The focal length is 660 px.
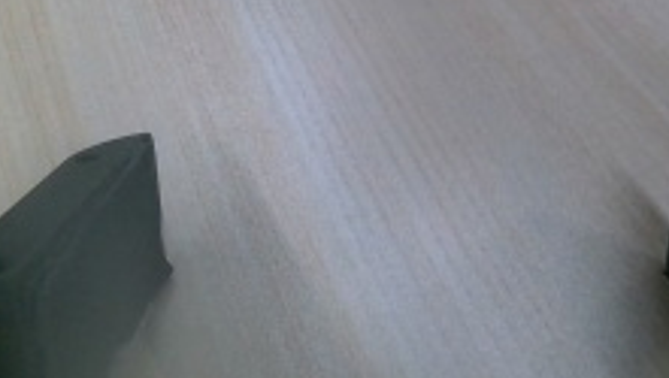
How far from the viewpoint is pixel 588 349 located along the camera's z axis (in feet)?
0.326

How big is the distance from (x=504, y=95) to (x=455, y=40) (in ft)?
0.048

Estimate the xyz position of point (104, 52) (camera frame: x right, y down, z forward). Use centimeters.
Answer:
(-4.3, -2.6, 12.4)

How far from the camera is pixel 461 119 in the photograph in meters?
0.116

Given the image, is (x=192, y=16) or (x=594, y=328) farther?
(x=192, y=16)

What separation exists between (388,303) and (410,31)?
0.171ft

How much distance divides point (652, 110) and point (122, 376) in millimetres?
99

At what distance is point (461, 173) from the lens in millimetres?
111

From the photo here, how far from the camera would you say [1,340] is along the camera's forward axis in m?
0.063

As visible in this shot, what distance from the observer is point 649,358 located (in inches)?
3.88

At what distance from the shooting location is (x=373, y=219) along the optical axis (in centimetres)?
10.9

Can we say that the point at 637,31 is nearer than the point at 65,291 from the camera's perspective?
No

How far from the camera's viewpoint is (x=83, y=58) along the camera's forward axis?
0.123 m

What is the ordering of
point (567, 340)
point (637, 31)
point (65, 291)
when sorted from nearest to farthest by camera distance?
point (65, 291)
point (567, 340)
point (637, 31)

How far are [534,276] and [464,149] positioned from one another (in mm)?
24

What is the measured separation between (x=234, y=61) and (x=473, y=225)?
53 mm

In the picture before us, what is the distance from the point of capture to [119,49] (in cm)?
12.4

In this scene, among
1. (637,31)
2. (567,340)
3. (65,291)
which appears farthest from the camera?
(637,31)

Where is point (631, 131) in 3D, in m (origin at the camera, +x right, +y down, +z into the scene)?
(0.052, -0.010, 0.114)

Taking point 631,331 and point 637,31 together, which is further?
point 637,31

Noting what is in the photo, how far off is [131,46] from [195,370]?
61 mm

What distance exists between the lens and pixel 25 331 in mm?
63

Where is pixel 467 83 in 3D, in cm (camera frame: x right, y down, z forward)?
(2.4, -1.9, 11.9)
